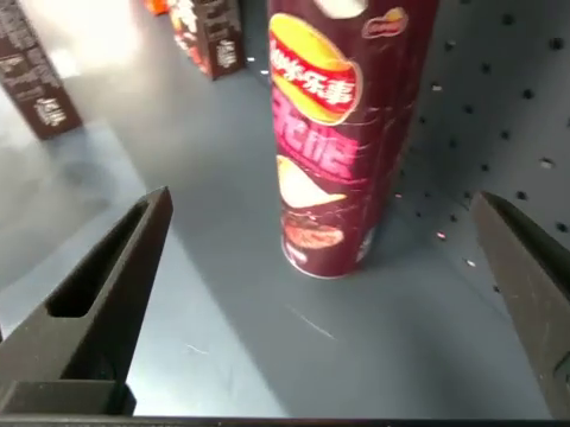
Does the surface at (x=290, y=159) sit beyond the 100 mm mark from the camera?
yes
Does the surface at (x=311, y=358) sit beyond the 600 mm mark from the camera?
no
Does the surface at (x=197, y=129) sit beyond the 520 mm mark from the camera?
no
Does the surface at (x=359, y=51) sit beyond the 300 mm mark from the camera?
no
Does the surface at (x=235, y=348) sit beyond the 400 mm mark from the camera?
no
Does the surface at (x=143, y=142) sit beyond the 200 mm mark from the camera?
yes
